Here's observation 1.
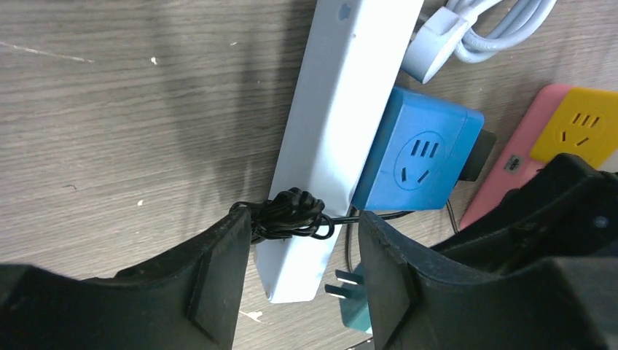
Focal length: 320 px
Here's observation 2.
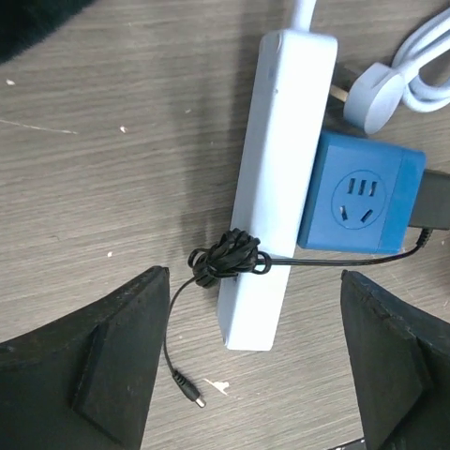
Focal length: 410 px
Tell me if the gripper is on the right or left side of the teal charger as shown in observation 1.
left

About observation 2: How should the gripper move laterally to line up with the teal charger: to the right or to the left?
right

